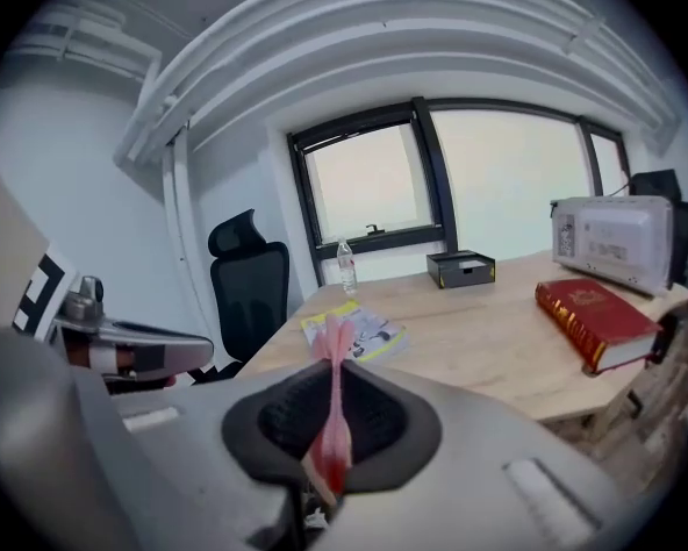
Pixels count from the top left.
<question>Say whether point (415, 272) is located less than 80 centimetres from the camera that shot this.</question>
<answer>no</answer>
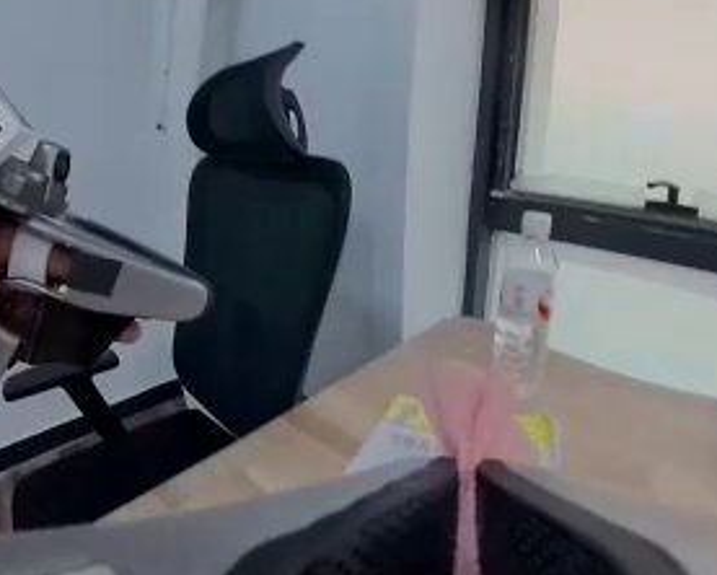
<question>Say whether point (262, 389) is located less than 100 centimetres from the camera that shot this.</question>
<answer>yes</answer>
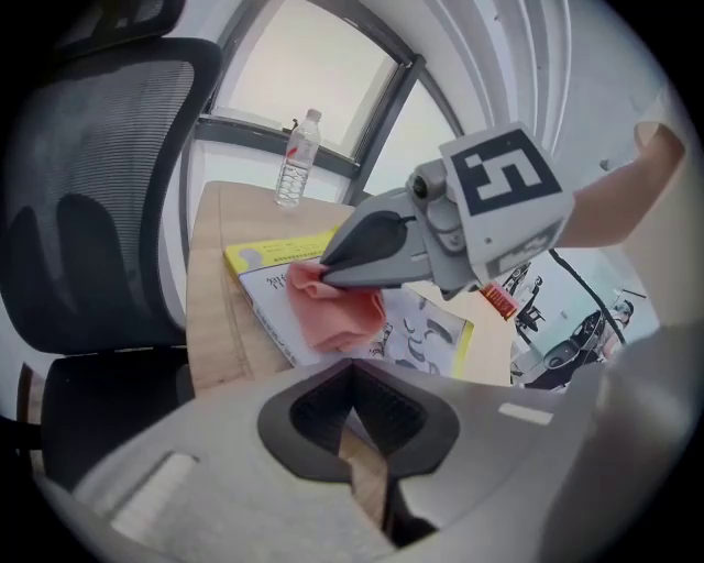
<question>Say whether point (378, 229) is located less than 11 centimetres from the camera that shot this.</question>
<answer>no</answer>
